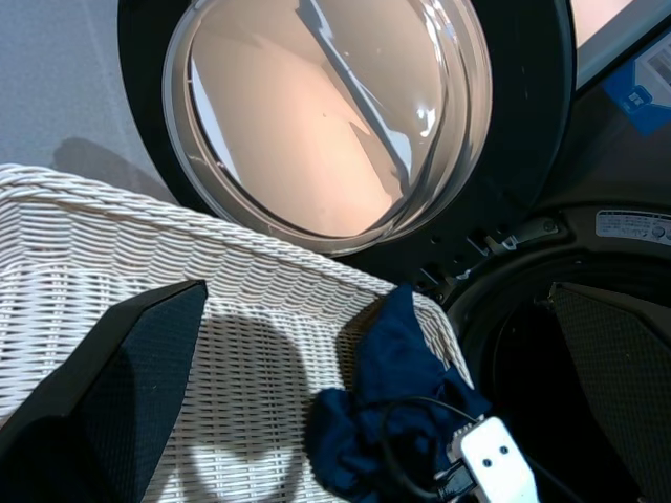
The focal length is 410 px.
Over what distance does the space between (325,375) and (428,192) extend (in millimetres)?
190

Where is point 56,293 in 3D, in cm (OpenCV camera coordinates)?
(-16.6, 2.3, 24.2)

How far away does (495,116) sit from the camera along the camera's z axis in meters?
0.335

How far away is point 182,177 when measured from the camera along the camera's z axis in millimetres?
389

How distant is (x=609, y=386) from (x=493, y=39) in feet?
0.969

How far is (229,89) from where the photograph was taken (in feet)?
1.042

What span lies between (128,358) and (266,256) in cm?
24.3

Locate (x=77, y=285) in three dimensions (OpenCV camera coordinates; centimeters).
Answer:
(-15.9, 1.9, 25.2)

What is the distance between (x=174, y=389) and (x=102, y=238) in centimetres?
19.6

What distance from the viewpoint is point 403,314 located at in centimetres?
40.3

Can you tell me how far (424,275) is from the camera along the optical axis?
1.476 ft

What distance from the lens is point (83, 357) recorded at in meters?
0.072

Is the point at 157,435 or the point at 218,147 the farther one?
the point at 218,147

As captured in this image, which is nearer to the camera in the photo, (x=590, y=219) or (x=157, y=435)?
(x=157, y=435)

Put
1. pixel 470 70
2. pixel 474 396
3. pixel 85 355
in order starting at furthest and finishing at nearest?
pixel 474 396 → pixel 470 70 → pixel 85 355

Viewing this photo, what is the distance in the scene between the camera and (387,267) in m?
0.450

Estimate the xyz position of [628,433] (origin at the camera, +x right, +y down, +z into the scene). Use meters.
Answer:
(0.059, 0.036, 0.081)

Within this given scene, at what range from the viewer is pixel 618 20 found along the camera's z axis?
311 millimetres

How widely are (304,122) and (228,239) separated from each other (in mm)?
116

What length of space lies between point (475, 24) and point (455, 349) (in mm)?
336

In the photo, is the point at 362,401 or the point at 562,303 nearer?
the point at 562,303

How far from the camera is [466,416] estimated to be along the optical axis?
389 millimetres

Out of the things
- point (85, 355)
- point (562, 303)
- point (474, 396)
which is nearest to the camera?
point (85, 355)
